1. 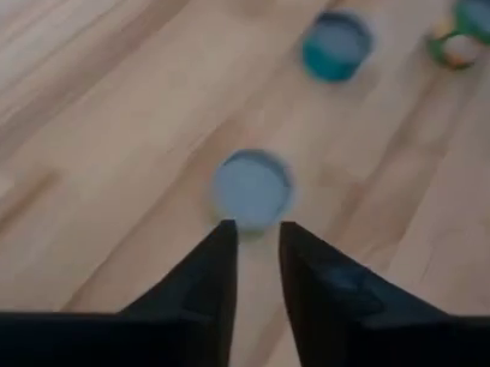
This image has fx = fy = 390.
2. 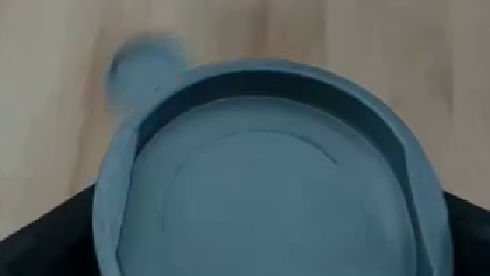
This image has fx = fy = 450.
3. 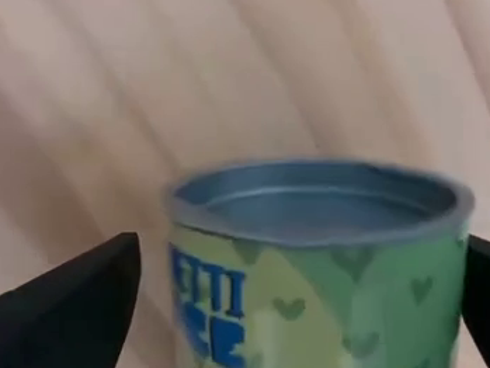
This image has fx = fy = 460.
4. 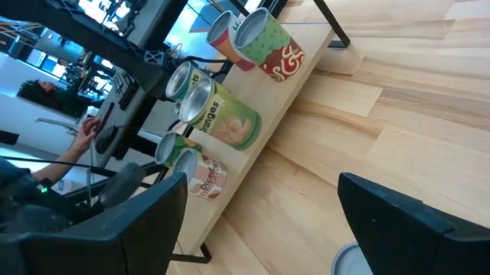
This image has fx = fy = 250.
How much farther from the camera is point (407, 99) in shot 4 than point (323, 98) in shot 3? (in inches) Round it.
6 inches.
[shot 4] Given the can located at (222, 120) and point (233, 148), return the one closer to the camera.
The can located at (222, 120).
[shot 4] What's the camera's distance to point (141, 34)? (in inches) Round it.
32 inches.
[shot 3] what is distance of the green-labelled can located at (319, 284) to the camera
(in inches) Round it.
3 inches.
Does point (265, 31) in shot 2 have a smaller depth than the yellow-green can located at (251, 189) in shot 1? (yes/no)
No.
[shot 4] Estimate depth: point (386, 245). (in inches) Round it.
3 inches.
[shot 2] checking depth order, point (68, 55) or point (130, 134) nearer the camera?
Point (130, 134).
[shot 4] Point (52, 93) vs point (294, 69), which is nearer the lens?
Point (294, 69).
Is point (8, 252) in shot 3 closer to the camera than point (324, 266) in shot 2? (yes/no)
No.
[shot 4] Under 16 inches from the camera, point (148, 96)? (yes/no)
No.
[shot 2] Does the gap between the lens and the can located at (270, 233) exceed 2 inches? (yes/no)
Yes.
